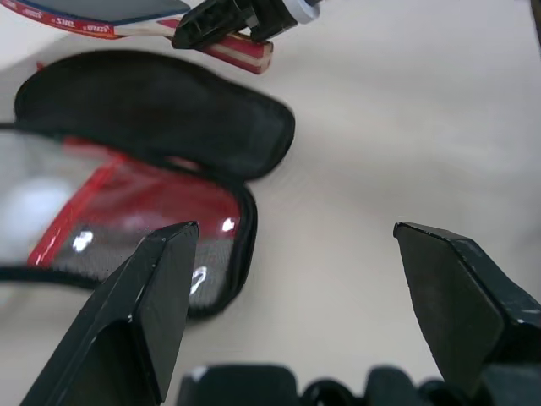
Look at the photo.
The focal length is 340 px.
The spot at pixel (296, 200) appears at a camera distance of 9.9 in.
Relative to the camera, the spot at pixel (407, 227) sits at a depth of 3.9 in.
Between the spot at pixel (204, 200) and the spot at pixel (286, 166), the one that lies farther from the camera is the spot at pixel (286, 166).
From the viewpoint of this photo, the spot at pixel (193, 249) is 3.8 in away.
